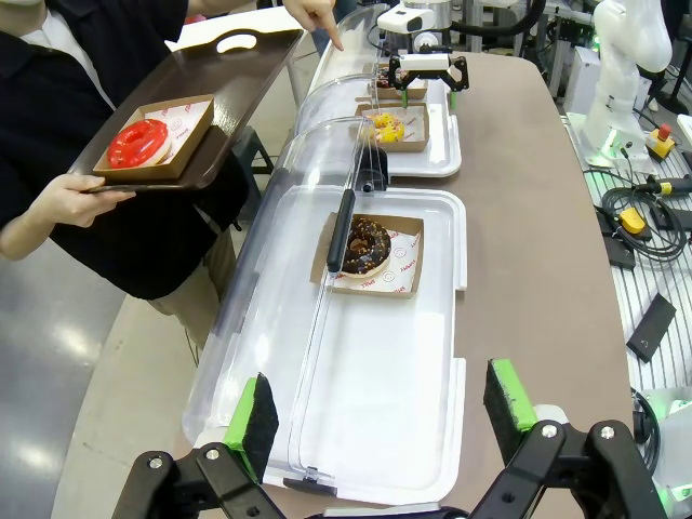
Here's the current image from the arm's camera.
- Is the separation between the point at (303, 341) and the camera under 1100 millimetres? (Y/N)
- Y
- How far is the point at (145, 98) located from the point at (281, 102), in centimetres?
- 214.7 centimetres
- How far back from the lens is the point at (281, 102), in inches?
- 95.7 inches
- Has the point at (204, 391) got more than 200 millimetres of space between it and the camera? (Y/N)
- Y
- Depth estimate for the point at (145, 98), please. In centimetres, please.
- 46.2 centimetres
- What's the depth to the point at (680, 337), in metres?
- 0.568 metres
